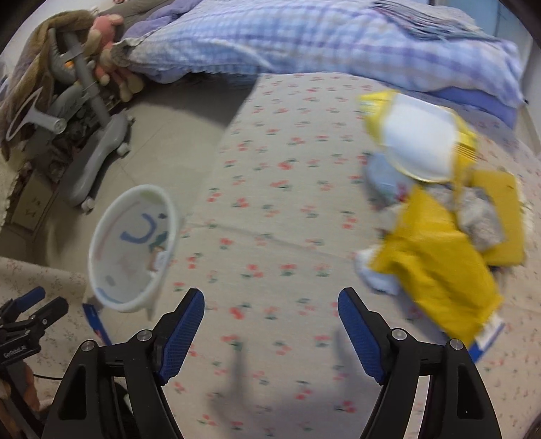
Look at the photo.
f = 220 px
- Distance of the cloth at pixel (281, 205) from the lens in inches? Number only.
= 8.4
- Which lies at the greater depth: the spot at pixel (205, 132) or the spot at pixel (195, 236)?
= spot at pixel (205, 132)
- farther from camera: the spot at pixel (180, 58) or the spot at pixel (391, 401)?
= spot at pixel (180, 58)
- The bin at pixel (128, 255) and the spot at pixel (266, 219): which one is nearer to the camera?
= spot at pixel (266, 219)
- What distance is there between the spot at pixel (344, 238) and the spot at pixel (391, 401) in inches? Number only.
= 6.2
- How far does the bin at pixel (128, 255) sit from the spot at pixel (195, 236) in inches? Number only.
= 8.6
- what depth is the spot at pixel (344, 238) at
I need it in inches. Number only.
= 7.3
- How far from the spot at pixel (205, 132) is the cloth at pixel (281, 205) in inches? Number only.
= 28.0
